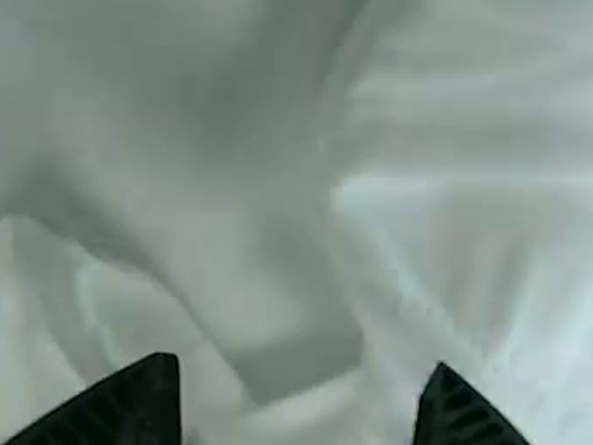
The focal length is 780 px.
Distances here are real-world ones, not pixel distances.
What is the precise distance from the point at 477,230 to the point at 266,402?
0.053 meters

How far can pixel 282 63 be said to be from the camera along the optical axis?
0.456 feet

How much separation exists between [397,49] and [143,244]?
57mm

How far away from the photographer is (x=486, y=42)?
5.65 inches

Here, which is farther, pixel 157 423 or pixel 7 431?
pixel 7 431

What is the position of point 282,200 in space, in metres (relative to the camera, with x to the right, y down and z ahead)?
(-0.003, -0.004, 0.146)

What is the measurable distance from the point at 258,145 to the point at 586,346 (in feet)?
0.261

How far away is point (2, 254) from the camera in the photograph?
14.0 centimetres

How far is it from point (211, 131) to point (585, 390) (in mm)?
94

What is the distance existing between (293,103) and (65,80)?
4.0 cm

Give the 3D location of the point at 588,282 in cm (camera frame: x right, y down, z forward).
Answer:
(5.7, 1.2, 16.0)

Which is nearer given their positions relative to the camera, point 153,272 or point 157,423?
point 157,423

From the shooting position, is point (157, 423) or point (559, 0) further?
point (559, 0)

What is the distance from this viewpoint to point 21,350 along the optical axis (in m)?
0.146

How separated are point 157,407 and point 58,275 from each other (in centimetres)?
3.7

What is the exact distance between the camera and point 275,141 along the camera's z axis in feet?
0.468

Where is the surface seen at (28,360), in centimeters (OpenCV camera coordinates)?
(-5.2, 2.7, 14.6)

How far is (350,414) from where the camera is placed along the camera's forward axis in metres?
0.155

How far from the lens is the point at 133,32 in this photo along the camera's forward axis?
0.134 meters

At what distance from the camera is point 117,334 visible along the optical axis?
0.146m

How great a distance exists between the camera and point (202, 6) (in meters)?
0.135
